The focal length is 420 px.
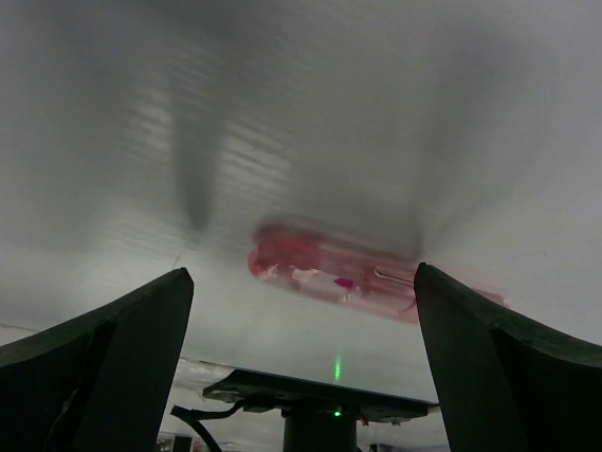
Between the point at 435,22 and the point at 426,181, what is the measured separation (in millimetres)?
49

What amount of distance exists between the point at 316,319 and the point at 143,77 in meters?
0.162

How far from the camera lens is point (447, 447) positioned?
58.6 cm

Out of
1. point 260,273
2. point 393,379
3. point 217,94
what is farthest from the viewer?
point 393,379

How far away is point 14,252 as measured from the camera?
0.171 metres

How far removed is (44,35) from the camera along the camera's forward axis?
3.29 inches

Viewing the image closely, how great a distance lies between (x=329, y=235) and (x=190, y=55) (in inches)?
3.09

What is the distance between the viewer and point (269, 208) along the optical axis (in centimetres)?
13.3

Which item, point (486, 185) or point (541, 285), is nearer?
point (486, 185)

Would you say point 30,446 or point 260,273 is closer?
point 30,446

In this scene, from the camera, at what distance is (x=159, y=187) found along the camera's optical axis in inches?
4.98

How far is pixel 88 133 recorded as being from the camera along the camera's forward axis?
4.24 inches

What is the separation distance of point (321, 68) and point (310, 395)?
31.1 cm

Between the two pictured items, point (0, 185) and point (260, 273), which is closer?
point (0, 185)

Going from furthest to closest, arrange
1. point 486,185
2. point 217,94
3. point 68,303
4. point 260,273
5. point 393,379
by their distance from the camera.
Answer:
point 393,379 > point 68,303 > point 260,273 > point 486,185 > point 217,94

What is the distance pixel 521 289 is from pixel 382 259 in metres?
0.071

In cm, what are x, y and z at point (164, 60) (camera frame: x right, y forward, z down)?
(-2.8, 8.7, -3.4)

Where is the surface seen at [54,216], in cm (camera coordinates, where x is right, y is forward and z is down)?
(-8.4, 14.5, -0.3)

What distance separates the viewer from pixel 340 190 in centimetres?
12.3

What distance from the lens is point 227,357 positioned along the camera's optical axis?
30.4 cm

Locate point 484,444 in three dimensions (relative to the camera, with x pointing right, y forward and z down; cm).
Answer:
(3.9, 8.8, 4.7)

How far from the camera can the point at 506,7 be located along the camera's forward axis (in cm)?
7.2

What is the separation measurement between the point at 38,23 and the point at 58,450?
0.080 m
